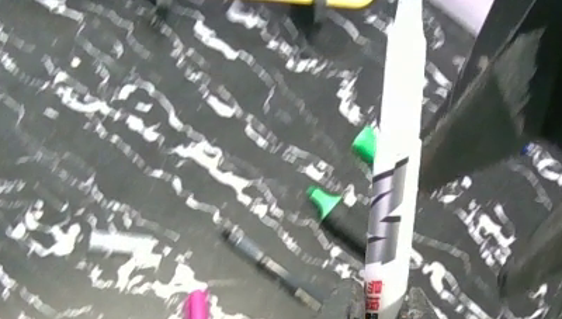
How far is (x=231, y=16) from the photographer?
0.639 metres

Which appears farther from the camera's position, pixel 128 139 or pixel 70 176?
pixel 128 139

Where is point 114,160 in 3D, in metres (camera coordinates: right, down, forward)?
(-0.125, 0.003, 0.501)

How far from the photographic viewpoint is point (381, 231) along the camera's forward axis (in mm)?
132

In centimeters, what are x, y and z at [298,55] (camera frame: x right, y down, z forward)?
(2.1, -10.3, 63.0)

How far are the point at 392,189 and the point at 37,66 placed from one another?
471 millimetres

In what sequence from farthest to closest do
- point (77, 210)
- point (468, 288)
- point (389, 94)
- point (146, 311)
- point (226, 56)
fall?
point (226, 56), point (468, 288), point (77, 210), point (146, 311), point (389, 94)

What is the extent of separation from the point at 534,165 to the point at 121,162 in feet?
1.347

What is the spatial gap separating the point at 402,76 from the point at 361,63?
532 millimetres

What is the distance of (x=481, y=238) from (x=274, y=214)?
0.196m

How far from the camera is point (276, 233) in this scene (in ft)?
1.615

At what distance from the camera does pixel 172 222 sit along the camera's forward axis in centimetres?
47.9

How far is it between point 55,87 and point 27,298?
0.185m

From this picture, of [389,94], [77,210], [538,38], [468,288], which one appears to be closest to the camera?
[389,94]

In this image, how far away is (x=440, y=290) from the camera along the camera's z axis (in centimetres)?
49.5

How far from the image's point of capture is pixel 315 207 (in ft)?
1.701

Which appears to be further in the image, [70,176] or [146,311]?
[70,176]

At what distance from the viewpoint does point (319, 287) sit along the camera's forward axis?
0.471 meters

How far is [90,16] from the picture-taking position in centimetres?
59.2

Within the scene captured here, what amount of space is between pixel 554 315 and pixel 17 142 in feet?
1.512

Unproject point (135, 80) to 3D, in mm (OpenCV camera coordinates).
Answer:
(-120, -65, 558)

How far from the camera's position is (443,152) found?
207 millimetres

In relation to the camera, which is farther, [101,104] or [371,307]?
[101,104]
